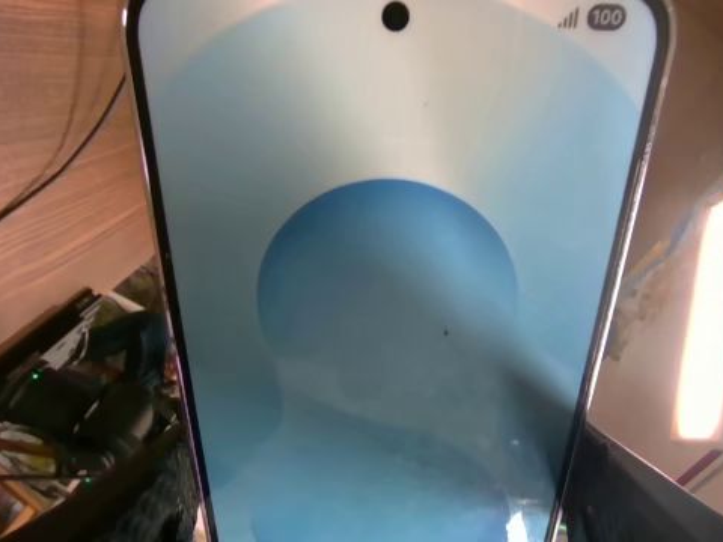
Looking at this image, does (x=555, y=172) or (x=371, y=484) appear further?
(x=371, y=484)

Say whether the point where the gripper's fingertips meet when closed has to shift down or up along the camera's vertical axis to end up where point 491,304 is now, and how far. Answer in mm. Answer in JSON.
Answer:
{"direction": "up", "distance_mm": 28}

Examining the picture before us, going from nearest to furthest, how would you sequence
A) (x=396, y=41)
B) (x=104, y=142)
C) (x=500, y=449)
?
1. (x=396, y=41)
2. (x=500, y=449)
3. (x=104, y=142)

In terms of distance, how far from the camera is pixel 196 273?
0.258ft

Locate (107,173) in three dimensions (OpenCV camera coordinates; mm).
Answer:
(-244, -94, 479)

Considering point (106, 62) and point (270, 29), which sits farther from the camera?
point (106, 62)

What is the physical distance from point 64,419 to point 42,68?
0.34 metres

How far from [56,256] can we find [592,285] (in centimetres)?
51.8

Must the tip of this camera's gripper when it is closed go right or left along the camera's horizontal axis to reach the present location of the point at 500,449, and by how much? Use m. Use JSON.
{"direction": "right", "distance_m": 0.022}

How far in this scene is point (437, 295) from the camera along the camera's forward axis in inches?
3.13

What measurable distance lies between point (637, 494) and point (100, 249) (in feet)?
2.03

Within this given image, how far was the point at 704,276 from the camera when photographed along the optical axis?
2738 millimetres

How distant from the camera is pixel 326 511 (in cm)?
9.6

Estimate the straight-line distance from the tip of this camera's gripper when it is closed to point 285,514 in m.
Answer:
0.02

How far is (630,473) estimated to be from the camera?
68mm

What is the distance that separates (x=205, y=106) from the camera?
0.07 meters

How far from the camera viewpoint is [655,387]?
2741 millimetres

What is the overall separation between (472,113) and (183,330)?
5.7 centimetres

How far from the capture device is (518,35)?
0.07 meters

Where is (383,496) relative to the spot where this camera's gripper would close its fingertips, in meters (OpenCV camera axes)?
(0.001, 0.010, 0.000)

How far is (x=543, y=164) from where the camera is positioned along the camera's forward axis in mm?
71

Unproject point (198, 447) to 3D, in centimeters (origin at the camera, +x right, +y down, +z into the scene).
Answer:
(-3.0, 3.2, 9.0)

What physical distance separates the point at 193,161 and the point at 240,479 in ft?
0.19

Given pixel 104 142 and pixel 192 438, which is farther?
pixel 104 142

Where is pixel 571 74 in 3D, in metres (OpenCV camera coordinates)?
(0.029, -0.027, 0.067)

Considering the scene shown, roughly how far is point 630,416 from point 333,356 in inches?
126.34

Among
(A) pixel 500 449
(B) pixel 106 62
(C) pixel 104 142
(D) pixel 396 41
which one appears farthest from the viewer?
(C) pixel 104 142
